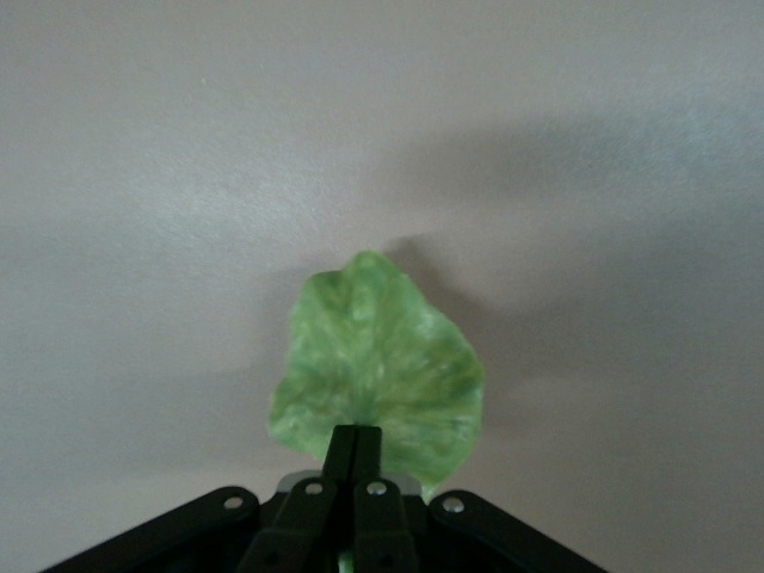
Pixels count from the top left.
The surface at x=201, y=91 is 0.0 cm above the table.
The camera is 23.5 cm above the table.
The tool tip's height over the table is 8.8 cm.
